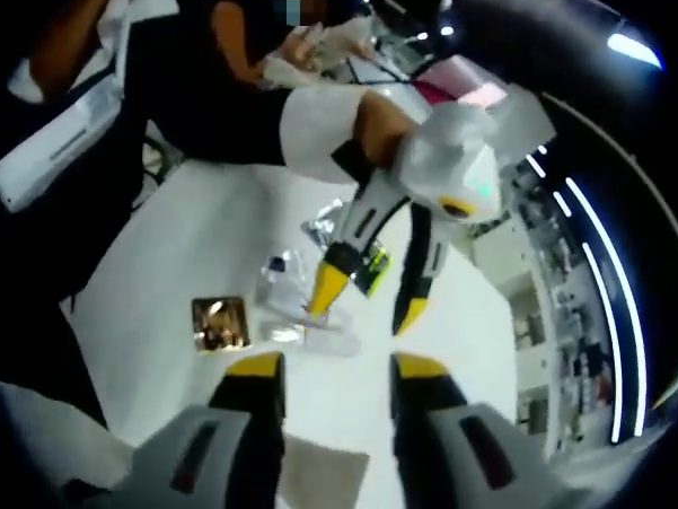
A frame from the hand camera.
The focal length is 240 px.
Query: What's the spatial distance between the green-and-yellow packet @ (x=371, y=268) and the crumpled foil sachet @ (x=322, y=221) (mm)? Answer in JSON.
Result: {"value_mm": 117}
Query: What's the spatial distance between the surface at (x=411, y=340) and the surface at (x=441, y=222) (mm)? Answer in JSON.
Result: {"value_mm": 267}
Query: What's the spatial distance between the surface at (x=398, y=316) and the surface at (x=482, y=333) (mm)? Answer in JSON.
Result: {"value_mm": 523}
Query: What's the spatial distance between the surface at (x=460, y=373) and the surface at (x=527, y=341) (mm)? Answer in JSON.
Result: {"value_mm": 2734}
